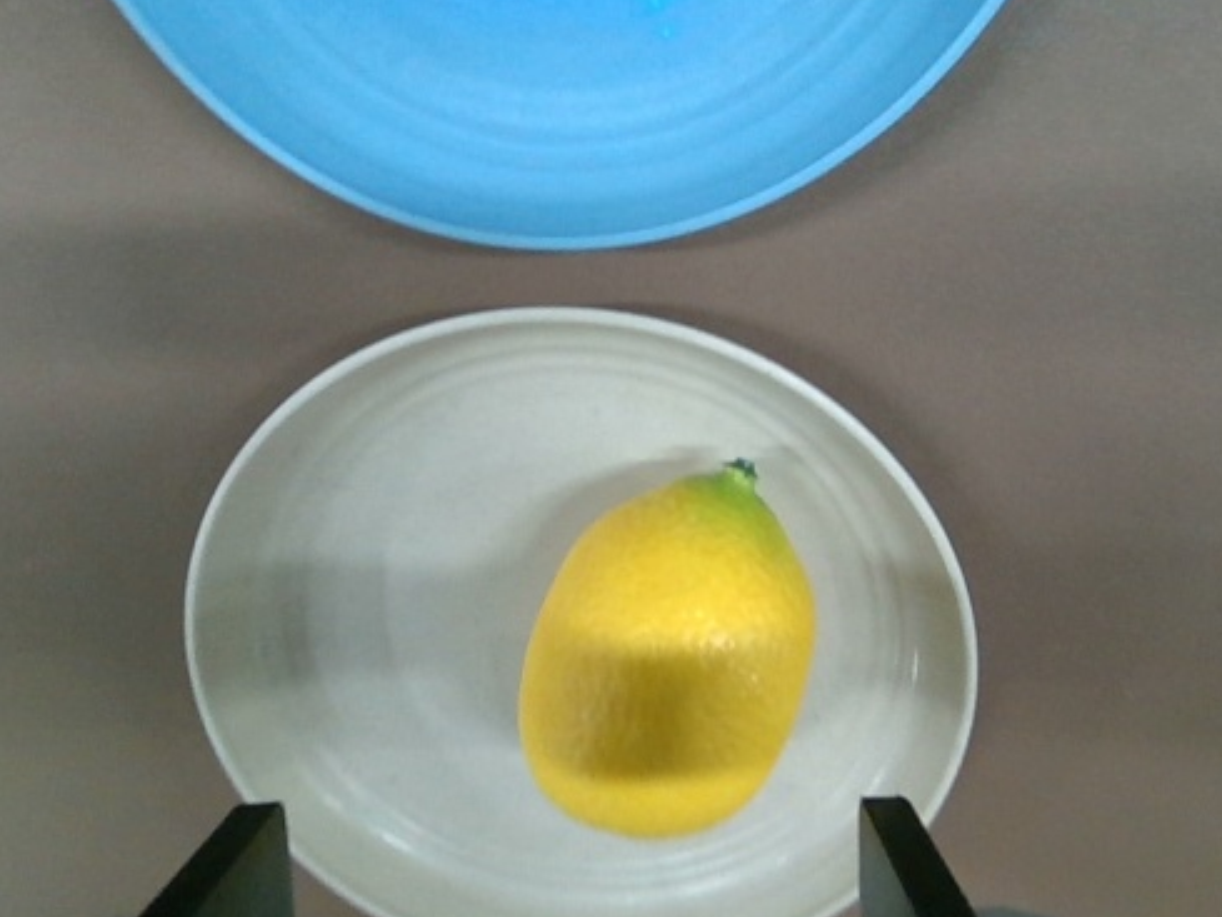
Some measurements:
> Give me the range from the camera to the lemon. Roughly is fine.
198 millimeters
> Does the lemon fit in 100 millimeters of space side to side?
yes
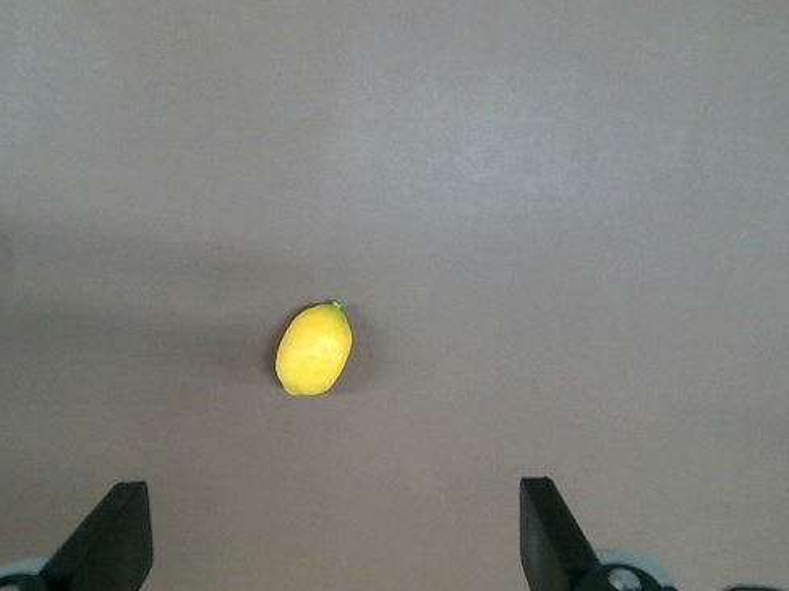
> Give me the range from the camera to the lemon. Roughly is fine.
533 millimeters
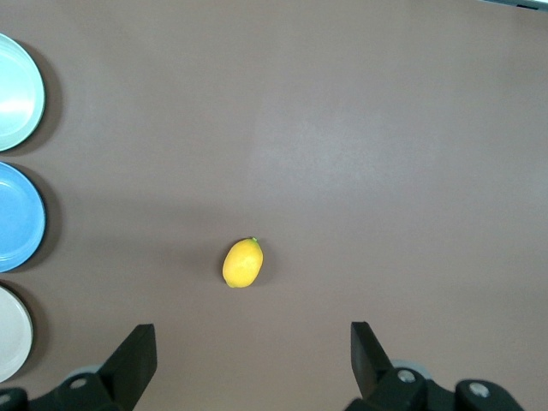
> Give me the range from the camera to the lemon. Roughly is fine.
530 millimeters
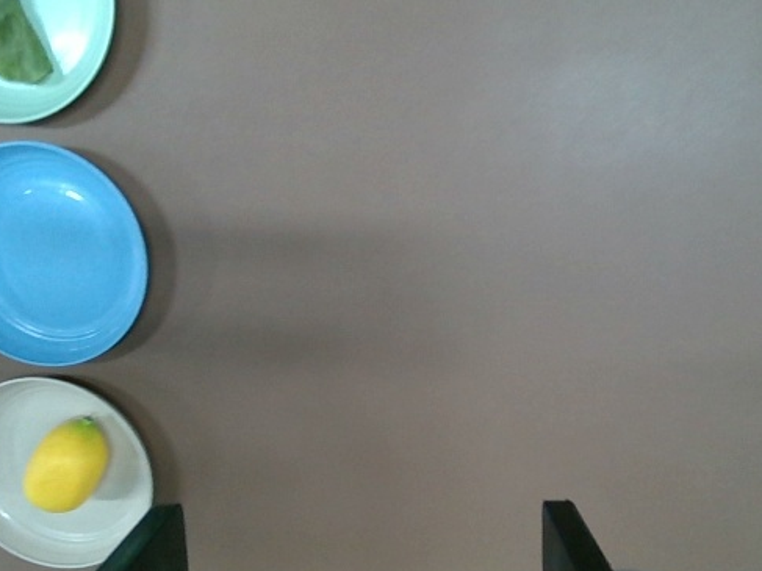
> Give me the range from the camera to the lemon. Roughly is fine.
527 millimeters
